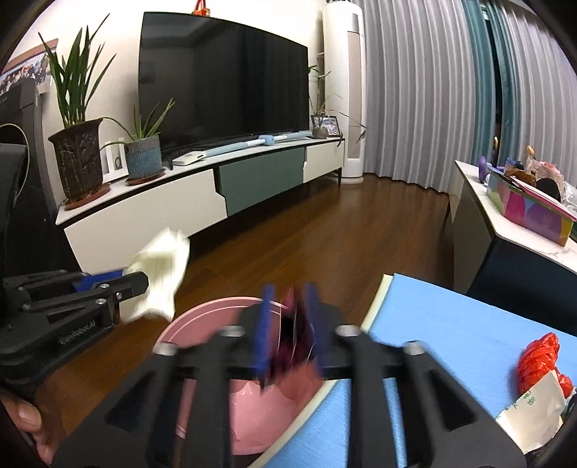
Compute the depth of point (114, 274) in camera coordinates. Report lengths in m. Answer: Approximately 0.14 m
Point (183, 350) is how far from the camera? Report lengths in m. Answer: Approximately 0.07 m
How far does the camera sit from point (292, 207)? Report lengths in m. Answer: Approximately 1.37 m
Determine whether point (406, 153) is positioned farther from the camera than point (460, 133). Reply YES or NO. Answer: YES
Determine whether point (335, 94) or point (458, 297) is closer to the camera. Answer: Point (458, 297)
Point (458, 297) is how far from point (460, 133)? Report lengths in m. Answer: Approximately 1.98 m
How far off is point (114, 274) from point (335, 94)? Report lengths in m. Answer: Approximately 1.86 m
